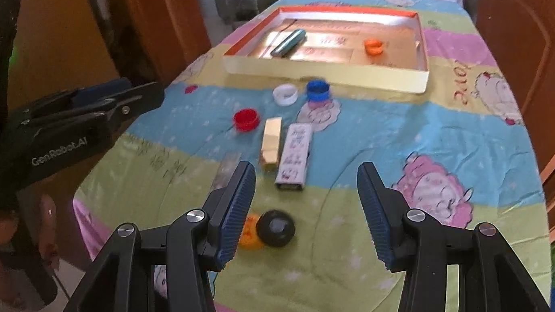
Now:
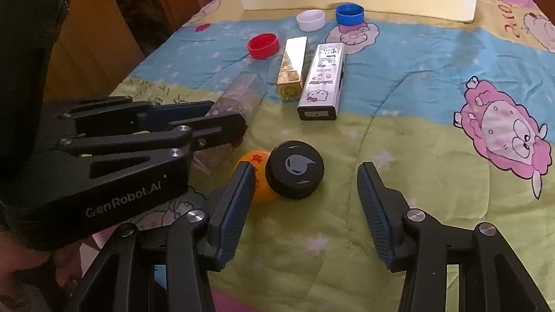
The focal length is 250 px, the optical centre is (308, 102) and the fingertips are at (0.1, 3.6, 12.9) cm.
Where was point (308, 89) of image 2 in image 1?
[282, 168]
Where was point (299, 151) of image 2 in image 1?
[278, 217]
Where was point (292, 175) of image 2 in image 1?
[274, 232]
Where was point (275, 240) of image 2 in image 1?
[264, 275]
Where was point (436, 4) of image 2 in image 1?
[392, 80]
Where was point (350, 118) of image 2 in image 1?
[313, 190]
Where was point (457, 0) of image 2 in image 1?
[411, 77]
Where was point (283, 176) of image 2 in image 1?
[267, 232]
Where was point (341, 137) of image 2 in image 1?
[307, 204]
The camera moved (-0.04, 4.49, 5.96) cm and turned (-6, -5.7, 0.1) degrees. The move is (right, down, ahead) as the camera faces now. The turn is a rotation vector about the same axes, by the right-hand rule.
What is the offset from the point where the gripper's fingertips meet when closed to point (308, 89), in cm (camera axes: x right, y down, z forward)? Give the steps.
In image 1: (282, 168)
Lens distortion: small
With the camera's turn undone = (282, 168) rotated by (6, 5.7, -0.1) degrees = (307, 140)
Parallax in y = 140 − 89 = 51 px
Pixels from centre = 140 − 102 = 38 px
Depth = (focal length × move down − pixels from centre × move ahead) ÷ parallax = (250 × 4.49 − 38 × 5.96) ÷ 51 = (1122.5 − 226.48) ÷ 51 = 896.02 ÷ 51 = 17.6 cm
Right of the camera = (x − centre x) × depth ÷ focal length = (308 − 308) × 17.6 ÷ 250 = 0.0 cm
Down from the camera = (y − centre y) × depth ÷ focal length = (89 − 102) × 17.6 ÷ 250 = -0.9 cm
From the fingertips = (right, down, depth) − fingertips = (0.0, -0.9, 17.6) − (0.1, 3.6, 12.9) = (-0.1, -4.5, 4.7) cm
Would the fingertips close on that exact spot? no
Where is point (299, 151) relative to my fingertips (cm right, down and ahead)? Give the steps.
In image 1: (278, 217)
Lens distortion: too large to triangulate
Depth by eye ≈ 12.7 cm
Right of the camera = (x − centre x) × depth ÷ focal length = (299 − 308) × 12.7 ÷ 250 = -0.5 cm
Down from the camera = (y − centre y) × depth ÷ focal length = (151 − 102) × 12.7 ÷ 250 = 2.5 cm
From the fingertips = (right, down, depth) − fingertips = (-0.5, 2.5, 12.7) − (0.1, 3.6, 12.9) = (-0.6, -1.1, -0.2) cm
Would the fingertips close on that exact spot? maybe
